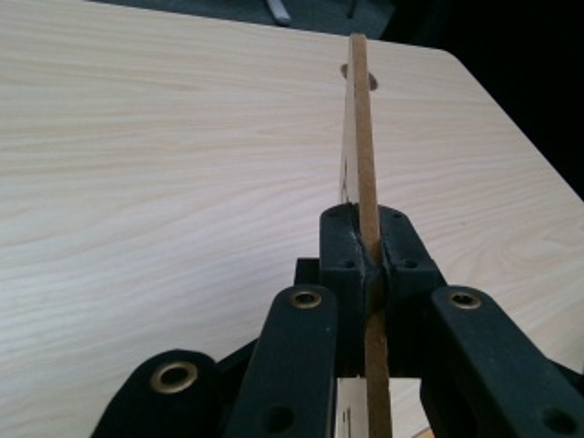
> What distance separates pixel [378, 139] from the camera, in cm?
41.0 cm
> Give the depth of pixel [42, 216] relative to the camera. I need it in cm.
24.1 cm
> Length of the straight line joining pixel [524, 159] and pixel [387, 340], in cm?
53.6 cm
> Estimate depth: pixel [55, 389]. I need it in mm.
195 mm
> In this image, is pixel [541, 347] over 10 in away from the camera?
Yes
